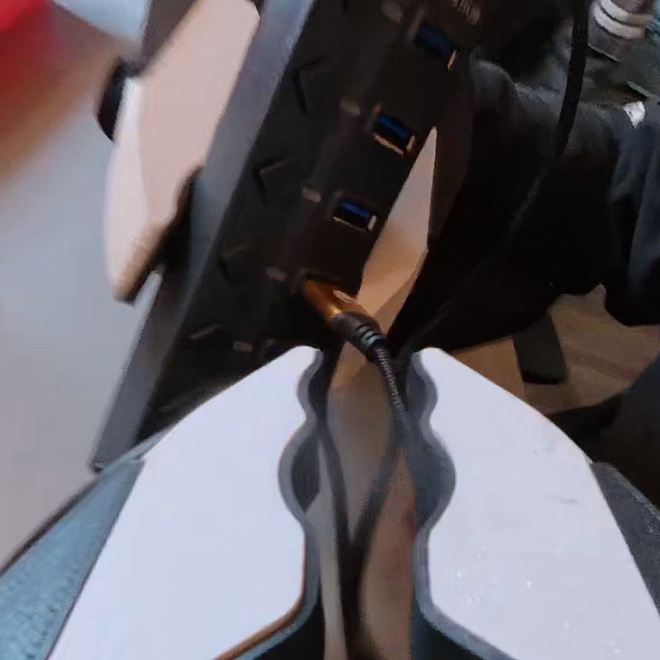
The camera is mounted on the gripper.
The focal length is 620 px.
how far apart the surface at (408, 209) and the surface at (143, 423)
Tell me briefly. Straight line: 10 centimeters.
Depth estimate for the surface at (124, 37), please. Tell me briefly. Around 42 centimeters.
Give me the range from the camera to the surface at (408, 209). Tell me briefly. Close to 20 centimeters.
